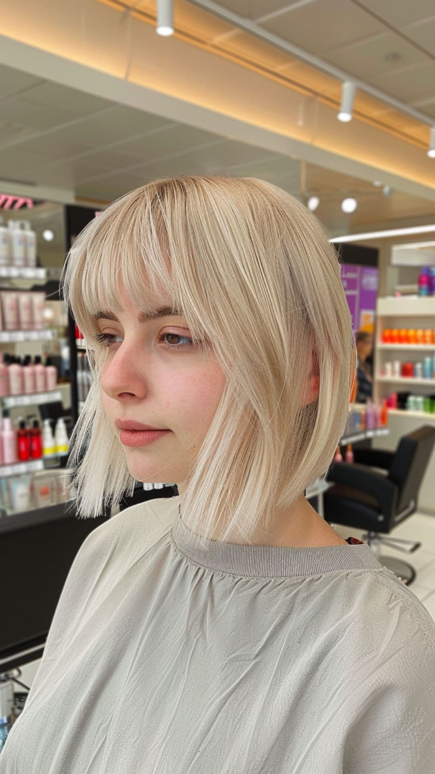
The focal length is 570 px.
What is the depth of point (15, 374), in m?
2.838
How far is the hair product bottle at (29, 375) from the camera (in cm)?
290.0
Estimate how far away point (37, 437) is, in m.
2.879
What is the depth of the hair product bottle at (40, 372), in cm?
294.5
